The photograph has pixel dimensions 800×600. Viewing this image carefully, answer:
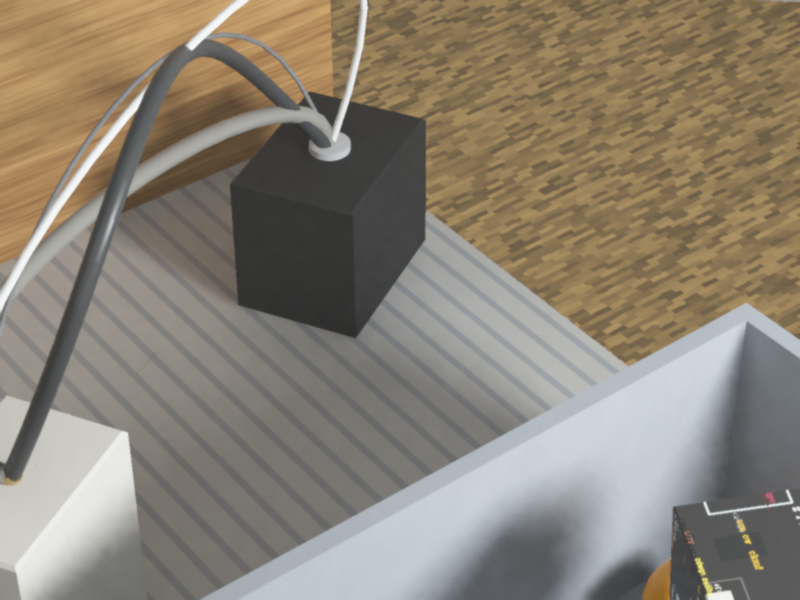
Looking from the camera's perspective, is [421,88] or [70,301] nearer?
[70,301]

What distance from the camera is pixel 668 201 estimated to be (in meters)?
3.06

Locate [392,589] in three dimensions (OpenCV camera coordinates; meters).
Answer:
(-0.004, 0.146, 1.046)

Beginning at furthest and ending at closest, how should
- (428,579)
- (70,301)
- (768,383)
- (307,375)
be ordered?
(307,375), (768,383), (428,579), (70,301)

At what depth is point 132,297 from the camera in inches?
55.71

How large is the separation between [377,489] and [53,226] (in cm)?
34.1

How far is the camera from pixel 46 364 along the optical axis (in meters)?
1.00

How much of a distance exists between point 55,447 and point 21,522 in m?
0.06

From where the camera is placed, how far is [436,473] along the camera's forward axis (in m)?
1.03

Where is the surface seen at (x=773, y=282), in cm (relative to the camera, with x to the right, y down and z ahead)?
(52.4, -2.5, 290.5)

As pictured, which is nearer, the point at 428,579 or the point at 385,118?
the point at 428,579

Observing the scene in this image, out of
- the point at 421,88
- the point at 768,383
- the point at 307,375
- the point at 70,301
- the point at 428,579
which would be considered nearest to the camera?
the point at 70,301

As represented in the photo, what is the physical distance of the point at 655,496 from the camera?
3.812 ft

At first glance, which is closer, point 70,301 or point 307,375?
point 70,301

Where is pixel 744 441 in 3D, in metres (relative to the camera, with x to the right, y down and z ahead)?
(0.195, 0.080, 1.172)

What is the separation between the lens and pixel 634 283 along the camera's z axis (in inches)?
114.37

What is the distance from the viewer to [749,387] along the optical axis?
114.9 cm

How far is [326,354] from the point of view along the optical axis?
1368 mm

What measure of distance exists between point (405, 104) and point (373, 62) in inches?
5.23

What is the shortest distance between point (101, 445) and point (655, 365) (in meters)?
0.29

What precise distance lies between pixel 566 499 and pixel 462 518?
0.255ft

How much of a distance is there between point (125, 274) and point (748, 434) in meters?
0.48

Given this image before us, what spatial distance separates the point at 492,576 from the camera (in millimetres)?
1098
